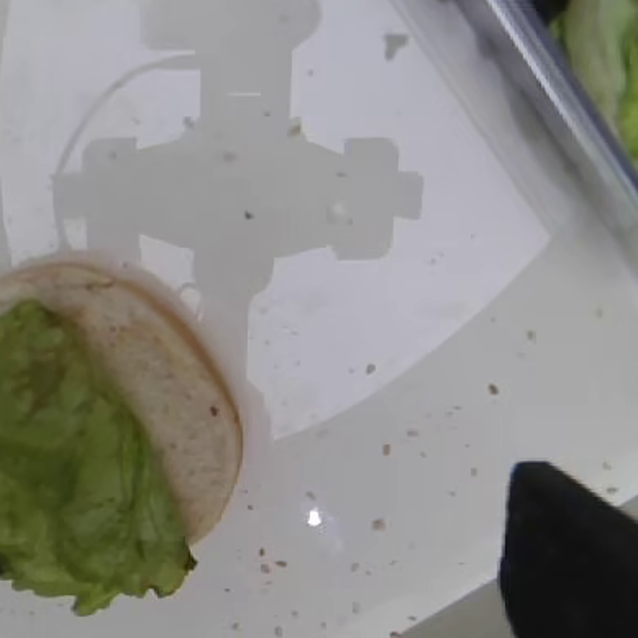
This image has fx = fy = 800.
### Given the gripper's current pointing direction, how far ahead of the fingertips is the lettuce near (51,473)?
6.9 centimetres

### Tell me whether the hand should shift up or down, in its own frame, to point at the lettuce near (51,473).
Down

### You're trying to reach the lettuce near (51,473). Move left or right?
Left

